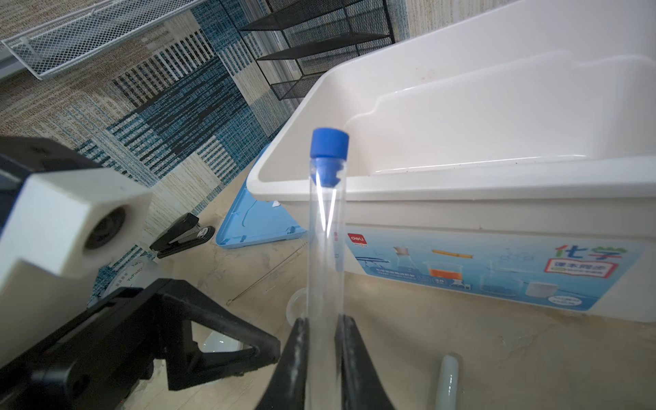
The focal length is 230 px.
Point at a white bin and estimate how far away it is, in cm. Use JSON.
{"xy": [497, 117], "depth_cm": 28.0}
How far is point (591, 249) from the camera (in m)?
0.128
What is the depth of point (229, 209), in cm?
50.9
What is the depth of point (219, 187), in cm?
70.3
